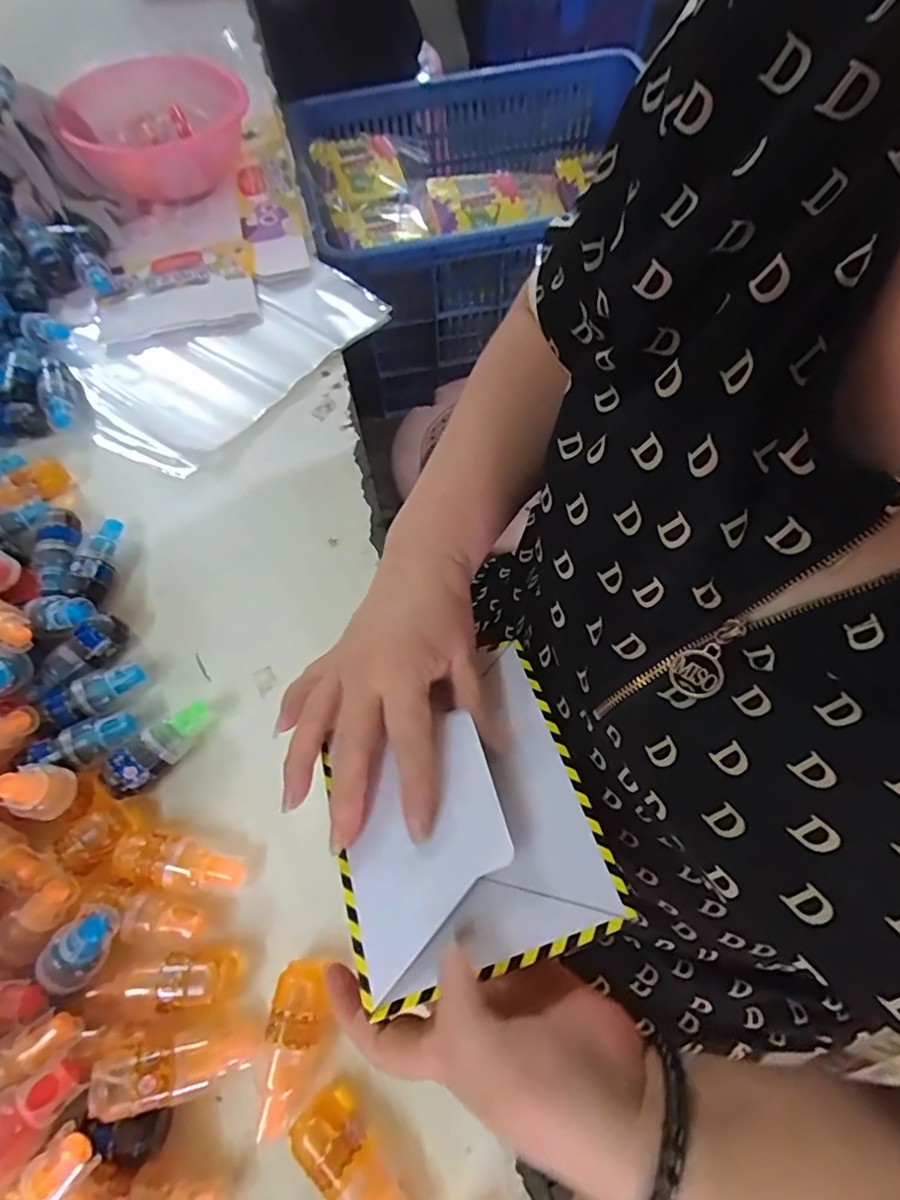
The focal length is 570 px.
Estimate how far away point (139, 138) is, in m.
0.656
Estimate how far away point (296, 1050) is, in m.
0.307
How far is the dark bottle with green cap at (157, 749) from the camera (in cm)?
39.2
